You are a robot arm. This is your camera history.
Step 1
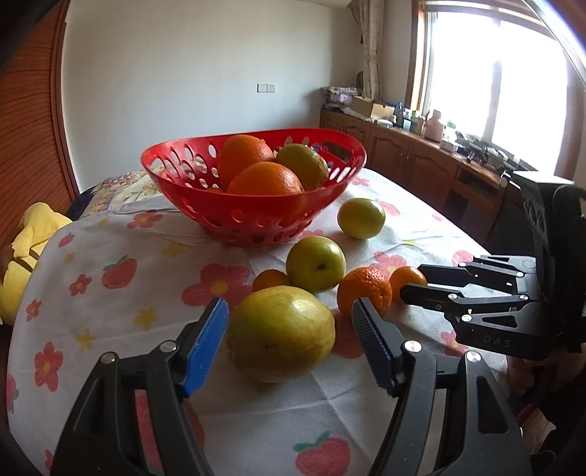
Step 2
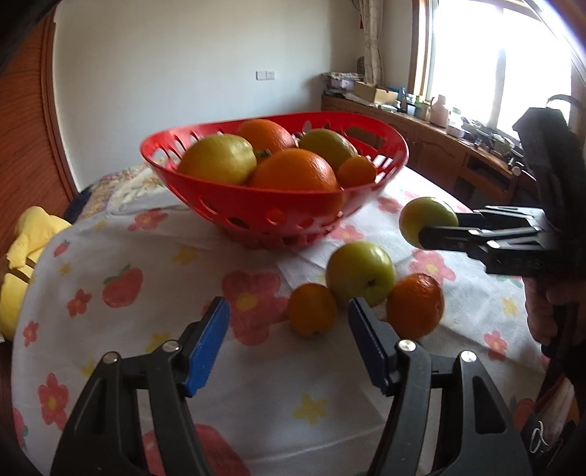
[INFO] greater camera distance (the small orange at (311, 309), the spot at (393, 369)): The small orange at (311, 309)
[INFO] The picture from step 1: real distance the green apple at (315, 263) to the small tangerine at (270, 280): 37 millimeters
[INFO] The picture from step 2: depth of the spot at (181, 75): 1271 millimeters
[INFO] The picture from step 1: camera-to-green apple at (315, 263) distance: 166 millimeters
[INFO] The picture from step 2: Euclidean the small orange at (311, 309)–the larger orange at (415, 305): 67 millimeters
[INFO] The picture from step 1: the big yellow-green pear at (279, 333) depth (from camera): 106 millimeters
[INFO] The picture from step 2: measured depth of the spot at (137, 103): 1243 millimeters
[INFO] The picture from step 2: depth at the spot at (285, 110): 1864 millimeters
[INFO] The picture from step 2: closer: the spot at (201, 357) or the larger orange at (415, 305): The spot at (201, 357)
